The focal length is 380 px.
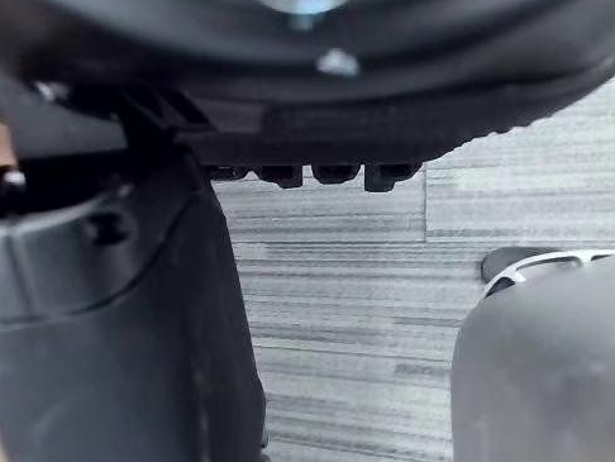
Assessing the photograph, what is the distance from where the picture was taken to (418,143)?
7.9 cm

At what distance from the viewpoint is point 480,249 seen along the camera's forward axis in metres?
0.58

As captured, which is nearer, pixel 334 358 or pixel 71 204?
pixel 71 204

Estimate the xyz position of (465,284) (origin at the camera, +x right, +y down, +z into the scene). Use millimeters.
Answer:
(232, 80, 581)

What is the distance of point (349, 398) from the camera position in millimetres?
594

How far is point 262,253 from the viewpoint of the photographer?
68.6cm

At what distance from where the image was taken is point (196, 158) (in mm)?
73

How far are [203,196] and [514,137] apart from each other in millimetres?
642

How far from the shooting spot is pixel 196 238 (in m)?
0.06

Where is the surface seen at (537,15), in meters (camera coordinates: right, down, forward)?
(0.029, -0.027, 0.051)

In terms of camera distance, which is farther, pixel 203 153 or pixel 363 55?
pixel 203 153

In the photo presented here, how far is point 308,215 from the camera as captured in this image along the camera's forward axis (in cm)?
67.7

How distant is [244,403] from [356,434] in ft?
1.94

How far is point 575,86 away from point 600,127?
0.64m

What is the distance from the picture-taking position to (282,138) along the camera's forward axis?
73mm

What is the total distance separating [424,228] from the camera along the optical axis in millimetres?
615

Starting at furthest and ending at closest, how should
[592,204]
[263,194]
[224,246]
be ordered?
[263,194] → [592,204] → [224,246]

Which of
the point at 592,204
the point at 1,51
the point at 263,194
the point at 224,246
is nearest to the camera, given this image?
the point at 1,51

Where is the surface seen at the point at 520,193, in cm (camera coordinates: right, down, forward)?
(30.9, -5.4, 58.6)

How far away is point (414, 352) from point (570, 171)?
339 millimetres

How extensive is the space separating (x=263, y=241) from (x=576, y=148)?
0.49m

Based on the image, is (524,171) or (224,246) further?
(524,171)

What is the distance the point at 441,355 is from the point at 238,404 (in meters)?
0.57
